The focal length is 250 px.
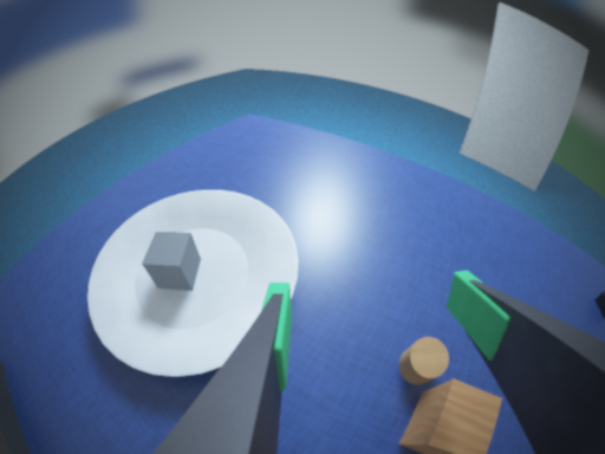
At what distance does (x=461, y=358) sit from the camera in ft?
0.476

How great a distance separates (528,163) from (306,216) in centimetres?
253.0

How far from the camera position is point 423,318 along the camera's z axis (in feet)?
0.567

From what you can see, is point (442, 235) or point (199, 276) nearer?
point (199, 276)

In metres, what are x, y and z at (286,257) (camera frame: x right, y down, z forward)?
(-0.012, 0.023, 0.190)

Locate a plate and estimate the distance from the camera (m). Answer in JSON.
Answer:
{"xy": [219, 293], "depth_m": 0.179}

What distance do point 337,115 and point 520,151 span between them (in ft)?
6.120

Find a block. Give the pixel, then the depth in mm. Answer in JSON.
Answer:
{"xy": [173, 260], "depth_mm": 159}

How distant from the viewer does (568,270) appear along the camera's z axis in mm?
203

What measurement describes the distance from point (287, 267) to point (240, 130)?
0.326m

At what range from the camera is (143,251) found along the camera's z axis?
201 mm

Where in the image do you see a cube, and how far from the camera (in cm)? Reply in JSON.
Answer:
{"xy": [453, 420], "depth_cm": 8.5}

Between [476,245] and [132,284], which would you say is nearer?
[132,284]

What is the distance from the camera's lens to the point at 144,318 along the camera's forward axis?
15.5 cm

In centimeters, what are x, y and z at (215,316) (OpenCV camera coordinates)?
(-6.3, 6.5, 16.5)

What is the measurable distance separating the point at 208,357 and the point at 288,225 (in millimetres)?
147

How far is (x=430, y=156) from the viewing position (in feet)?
5.975

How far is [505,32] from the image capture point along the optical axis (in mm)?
1064

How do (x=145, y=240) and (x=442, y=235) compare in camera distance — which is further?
(x=442, y=235)

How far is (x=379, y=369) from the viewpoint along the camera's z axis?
0.475 feet

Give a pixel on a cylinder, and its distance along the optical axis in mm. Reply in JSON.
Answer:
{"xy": [423, 361], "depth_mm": 129}
